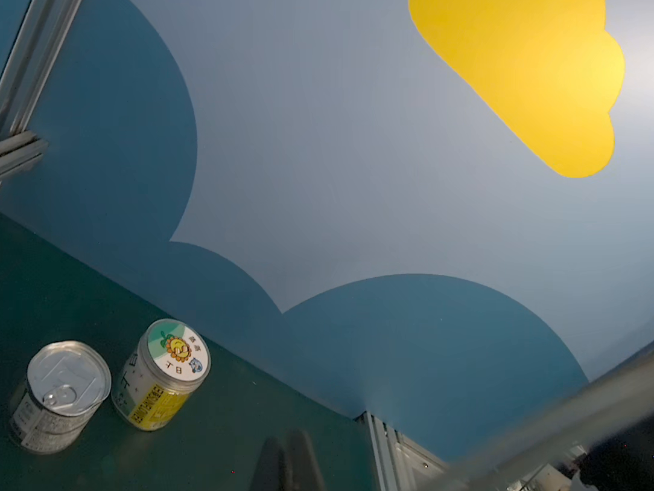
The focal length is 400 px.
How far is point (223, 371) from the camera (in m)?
0.60
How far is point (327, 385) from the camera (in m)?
0.71
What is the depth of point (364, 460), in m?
0.65
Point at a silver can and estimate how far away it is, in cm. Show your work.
Pixel: (61, 394)
Opposite edges: (27, 375), (88, 420)
Apparent span = √((88 − 27)² + (420 − 375)²) = 76 px
True span ≈ 6.4 cm
Depth = focal length × true span ÷ apparent span = 400 × 6.4 ÷ 76 = 33.7 cm
